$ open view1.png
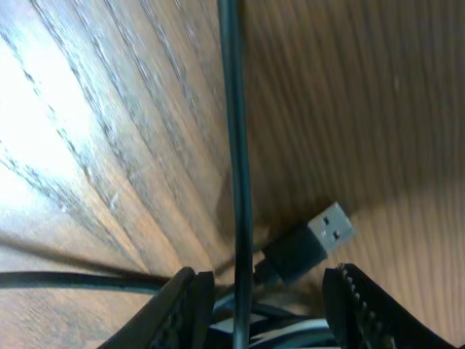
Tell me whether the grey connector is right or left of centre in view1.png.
right
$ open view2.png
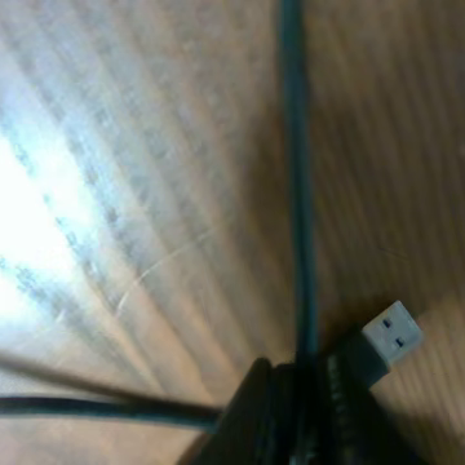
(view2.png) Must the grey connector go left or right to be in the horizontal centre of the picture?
left
